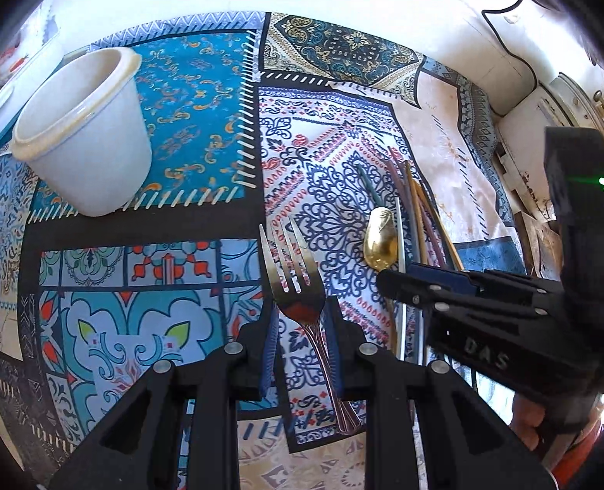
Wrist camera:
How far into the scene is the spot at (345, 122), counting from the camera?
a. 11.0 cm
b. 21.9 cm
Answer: b. 21.9 cm
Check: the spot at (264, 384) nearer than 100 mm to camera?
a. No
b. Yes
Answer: b. Yes
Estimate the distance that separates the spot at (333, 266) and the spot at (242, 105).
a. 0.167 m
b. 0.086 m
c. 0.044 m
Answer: a. 0.167 m
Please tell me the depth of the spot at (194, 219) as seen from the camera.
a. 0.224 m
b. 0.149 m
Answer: b. 0.149 m
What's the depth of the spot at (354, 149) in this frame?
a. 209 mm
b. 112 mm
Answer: a. 209 mm
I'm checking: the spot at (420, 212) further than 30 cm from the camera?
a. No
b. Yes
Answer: a. No
